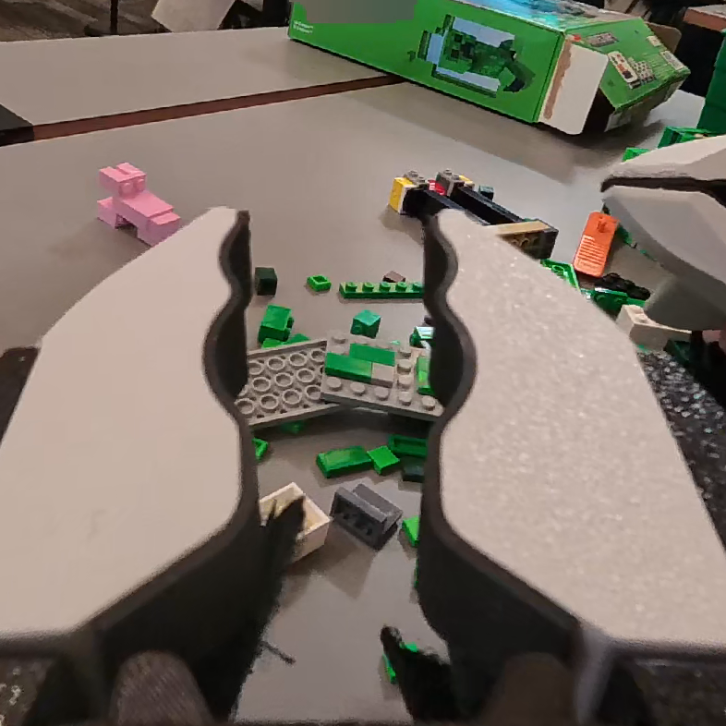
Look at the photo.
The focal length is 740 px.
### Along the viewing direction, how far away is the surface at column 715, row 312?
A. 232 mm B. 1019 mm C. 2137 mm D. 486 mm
A

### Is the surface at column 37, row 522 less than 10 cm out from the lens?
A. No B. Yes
B

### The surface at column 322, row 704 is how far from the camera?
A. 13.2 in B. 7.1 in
B

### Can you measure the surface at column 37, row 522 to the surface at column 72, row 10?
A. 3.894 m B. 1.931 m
A

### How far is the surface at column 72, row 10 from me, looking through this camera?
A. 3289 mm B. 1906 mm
A

